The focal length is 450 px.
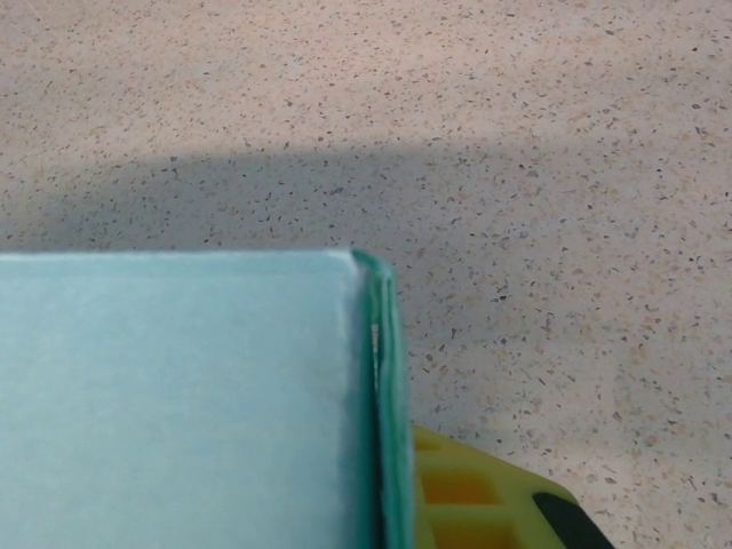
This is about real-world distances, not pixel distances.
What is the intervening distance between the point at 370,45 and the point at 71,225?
0.21 meters

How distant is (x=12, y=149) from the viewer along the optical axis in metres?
0.30

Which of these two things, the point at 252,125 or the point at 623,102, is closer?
the point at 623,102

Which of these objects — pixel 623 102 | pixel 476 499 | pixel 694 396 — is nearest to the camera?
pixel 476 499

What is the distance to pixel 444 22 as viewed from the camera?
27.9cm

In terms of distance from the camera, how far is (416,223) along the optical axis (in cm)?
22.6

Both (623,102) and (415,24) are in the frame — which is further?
(415,24)

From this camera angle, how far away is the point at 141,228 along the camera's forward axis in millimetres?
254

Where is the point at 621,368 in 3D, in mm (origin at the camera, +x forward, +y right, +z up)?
(184, 105, -37)

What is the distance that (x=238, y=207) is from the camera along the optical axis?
24.8cm

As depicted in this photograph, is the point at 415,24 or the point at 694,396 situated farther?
the point at 415,24

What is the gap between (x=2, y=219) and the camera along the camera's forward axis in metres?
0.28

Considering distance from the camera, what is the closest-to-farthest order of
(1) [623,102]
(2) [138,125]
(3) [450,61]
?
(1) [623,102] < (3) [450,61] < (2) [138,125]

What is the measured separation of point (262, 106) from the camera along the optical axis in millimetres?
276

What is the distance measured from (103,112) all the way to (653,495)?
36.9cm

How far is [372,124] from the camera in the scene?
0.26m

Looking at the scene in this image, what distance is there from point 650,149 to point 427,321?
5.60 inches

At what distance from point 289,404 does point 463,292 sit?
0.15 meters

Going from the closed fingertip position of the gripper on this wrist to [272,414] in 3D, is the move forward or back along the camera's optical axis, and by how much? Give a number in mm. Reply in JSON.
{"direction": "back", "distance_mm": 25}

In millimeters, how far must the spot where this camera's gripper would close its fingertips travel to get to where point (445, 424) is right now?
102

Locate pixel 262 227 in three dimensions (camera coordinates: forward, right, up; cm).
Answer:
(24.1, -5.7, 2.8)

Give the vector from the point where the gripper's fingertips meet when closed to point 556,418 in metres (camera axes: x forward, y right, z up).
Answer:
(0.087, 0.075, -0.022)

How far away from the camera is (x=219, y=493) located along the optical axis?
0.06 meters

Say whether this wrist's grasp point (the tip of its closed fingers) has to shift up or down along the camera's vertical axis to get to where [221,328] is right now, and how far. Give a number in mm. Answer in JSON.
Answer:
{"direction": "up", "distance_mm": 26}

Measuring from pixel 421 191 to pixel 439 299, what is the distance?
0.06 m

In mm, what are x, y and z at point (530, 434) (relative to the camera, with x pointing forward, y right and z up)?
(180, 66, -63)

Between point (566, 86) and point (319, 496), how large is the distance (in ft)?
0.84
